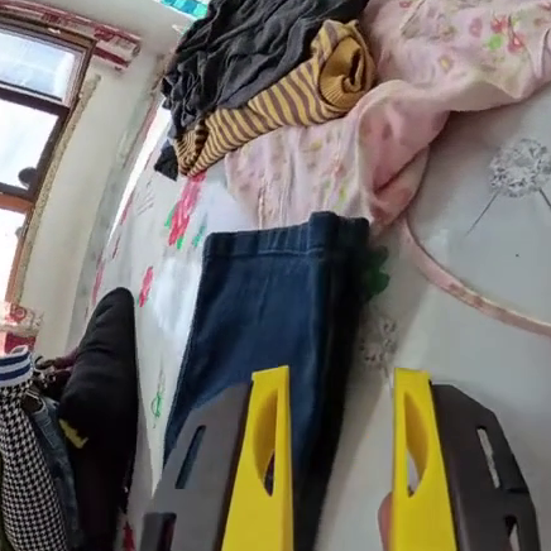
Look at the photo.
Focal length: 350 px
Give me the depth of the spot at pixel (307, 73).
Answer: 32.3 cm
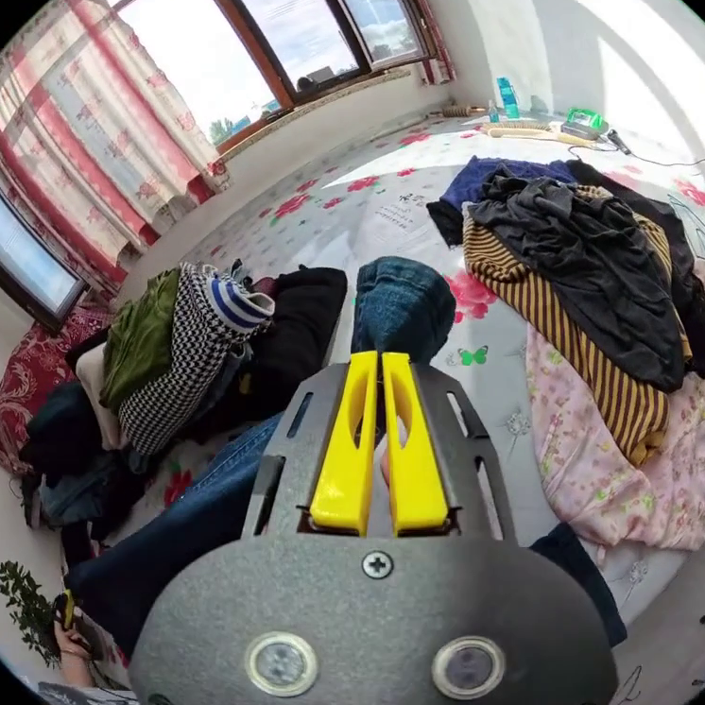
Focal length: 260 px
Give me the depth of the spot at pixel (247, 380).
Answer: 43.3 cm
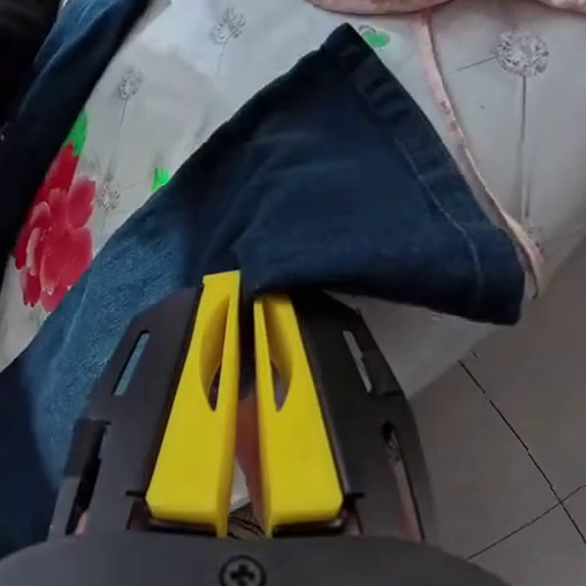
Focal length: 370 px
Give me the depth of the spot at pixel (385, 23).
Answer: 22.6 cm
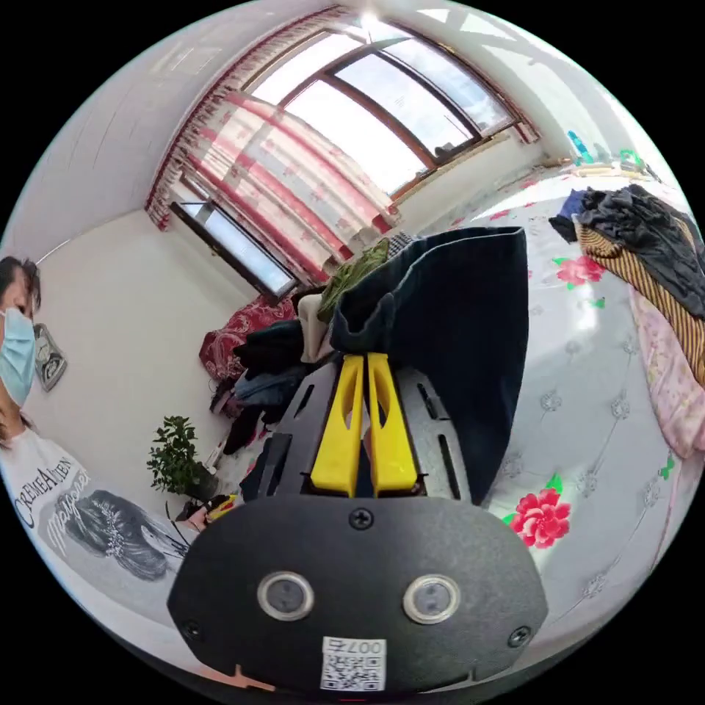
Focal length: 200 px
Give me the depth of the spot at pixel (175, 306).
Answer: 148.1 cm
